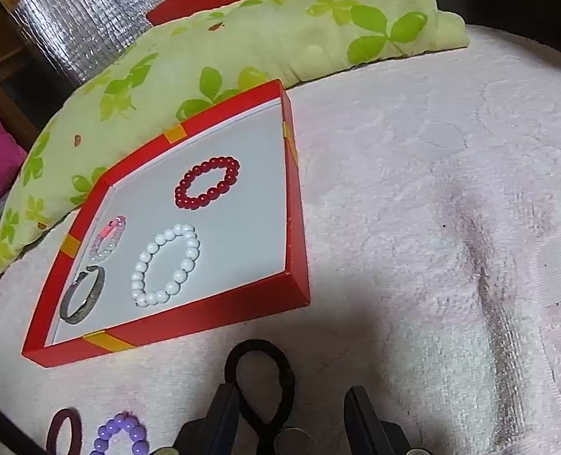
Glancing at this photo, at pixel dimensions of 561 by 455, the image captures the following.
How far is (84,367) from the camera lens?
216mm

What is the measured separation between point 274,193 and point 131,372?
0.525 feet

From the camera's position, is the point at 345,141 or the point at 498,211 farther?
the point at 345,141

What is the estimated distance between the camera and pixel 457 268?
6.09 inches

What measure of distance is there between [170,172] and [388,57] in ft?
0.962

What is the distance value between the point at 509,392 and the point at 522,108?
24.8 cm

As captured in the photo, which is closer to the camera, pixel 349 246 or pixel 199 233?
pixel 349 246

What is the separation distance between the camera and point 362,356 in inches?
5.59

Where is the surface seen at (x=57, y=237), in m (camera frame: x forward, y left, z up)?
(0.446, 0.350, 0.004)

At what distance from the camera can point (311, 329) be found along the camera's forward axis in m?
0.162

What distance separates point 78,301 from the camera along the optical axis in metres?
0.268

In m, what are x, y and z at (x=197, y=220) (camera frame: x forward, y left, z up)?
(0.262, 0.066, 0.007)

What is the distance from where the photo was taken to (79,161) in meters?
0.430

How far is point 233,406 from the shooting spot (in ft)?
0.327

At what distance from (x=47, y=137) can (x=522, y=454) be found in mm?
688

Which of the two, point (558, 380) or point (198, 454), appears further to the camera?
point (558, 380)

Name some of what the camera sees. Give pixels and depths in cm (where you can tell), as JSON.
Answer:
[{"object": "dark band", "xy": [84, 295]}, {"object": "tray", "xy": [201, 315], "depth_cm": 17.4}, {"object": "black hair tie", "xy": [260, 391]}, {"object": "green leaf-print cushion", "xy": [228, 59], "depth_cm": 37.0}, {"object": "small round disc", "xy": [296, 448], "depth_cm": 12.2}]

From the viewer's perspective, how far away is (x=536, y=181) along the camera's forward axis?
17.1cm
